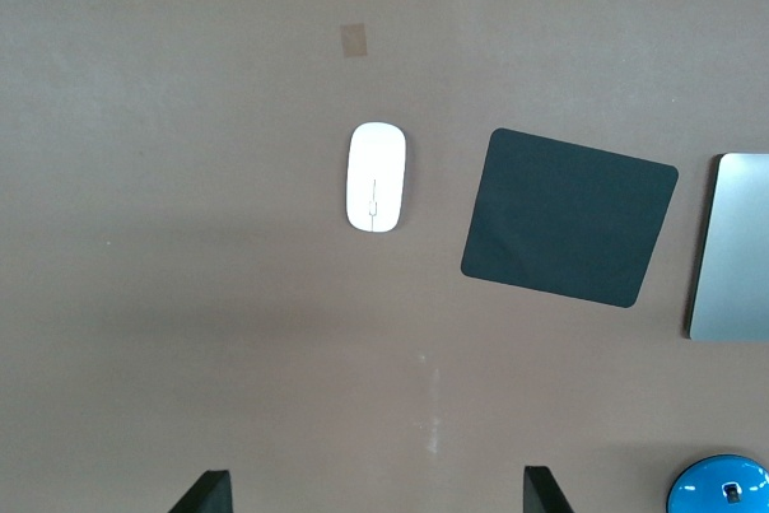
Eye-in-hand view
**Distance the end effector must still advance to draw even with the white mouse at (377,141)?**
36.2 cm

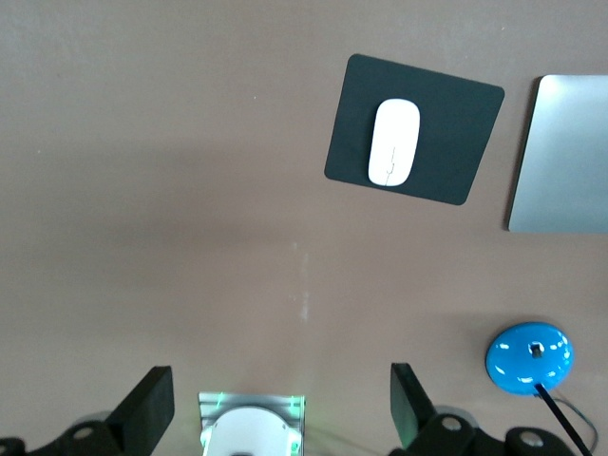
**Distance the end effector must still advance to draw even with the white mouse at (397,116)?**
31.6 cm

